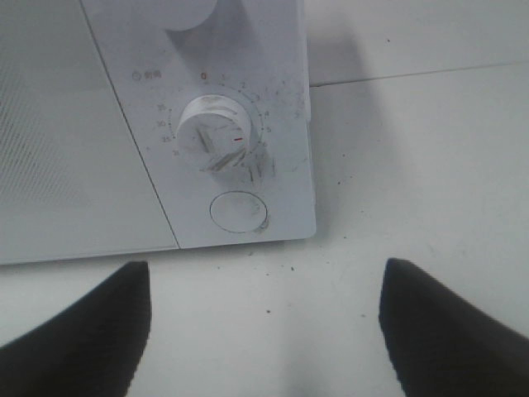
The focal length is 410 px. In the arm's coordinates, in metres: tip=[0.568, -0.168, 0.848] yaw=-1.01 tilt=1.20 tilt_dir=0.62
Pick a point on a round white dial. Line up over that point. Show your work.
Round white dial: pixel (213, 131)
Going straight down, the gripper lands: below the image
Offset right in the image ≈ -0.026 m
Offset up in the image ≈ 0.096 m
Image right, in the arm's axes = (cos(yaw), sin(yaw)) = (cos(-1.01), sin(-1.01)) = (0.532, -0.847)
Image up, in the arm's axes = (-sin(yaw), cos(yaw)) = (0.847, 0.532)
Move = offset right × image right + offset up × image up = -0.026 × (0.532, -0.847) + 0.096 × (0.847, 0.532) = (0.067, 0.073) m
New position = tip + move = (0.568, -0.168) + (0.067, 0.073) = (0.635, -0.095) m
Length of the move = √(0.067² + 0.073²) = 0.099 m
Lined up to begin with (within 0.02 m)? 0.099 ≥ 0.02, so no
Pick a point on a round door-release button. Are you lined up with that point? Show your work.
Round door-release button: pixel (237, 211)
Going straight down, the gripper lands: below the image
Offset right in the image ≈ -0.027 m
Offset up in the image ≈ 0.110 m
Image right, in the arm's axes = (cos(yaw), sin(yaw)) = (cos(-1.01), sin(-1.01)) = (0.532, -0.847)
Image up, in the arm's axes = (-sin(yaw), cos(yaw)) = (0.847, 0.532)
Move = offset right × image right + offset up × image up = -0.027 × (0.532, -0.847) + 0.110 × (0.847, 0.532) = (0.079, 0.081) m
New position = tip + move = (0.568, -0.168) + (0.079, 0.081) = (0.647, -0.087) m
Length of the move = √(0.079² + 0.081²) = 0.113 m
Lined up (within 0.02 m)? 0.113 ≥ 0.02, so no
